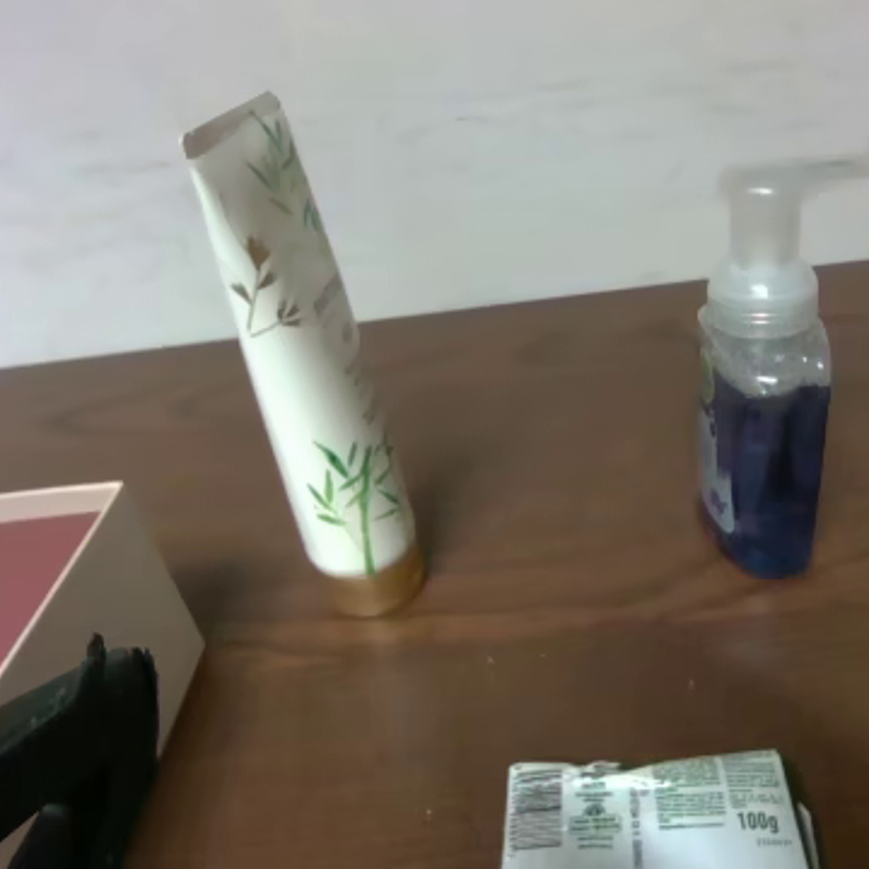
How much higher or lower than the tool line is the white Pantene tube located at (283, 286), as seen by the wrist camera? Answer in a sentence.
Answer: On the wrist cam picture, the white Pantene tube is away from where the fingers aim, vertically, by 0.5 cm up.
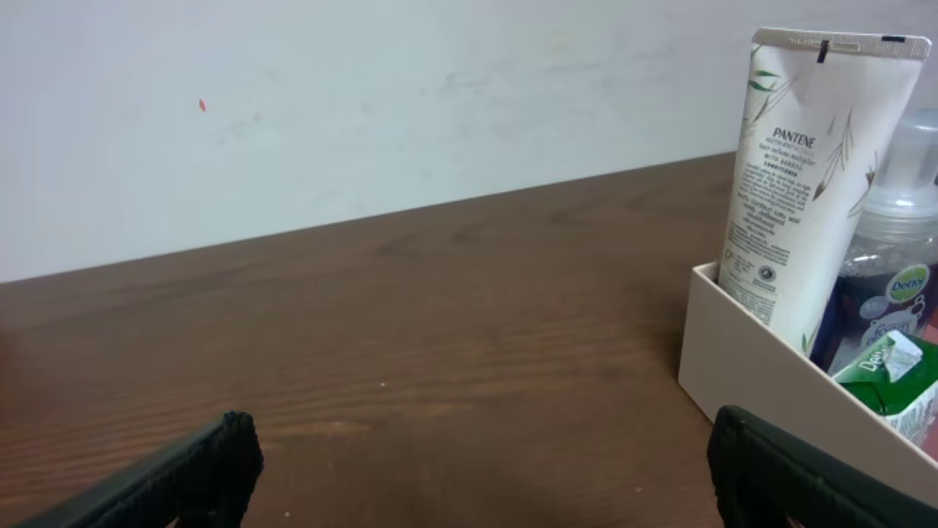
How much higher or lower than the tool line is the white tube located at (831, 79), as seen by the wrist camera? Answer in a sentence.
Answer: On the wrist cam picture, the white tube is away from where the fingers aim, vertically, by 5.6 cm up.
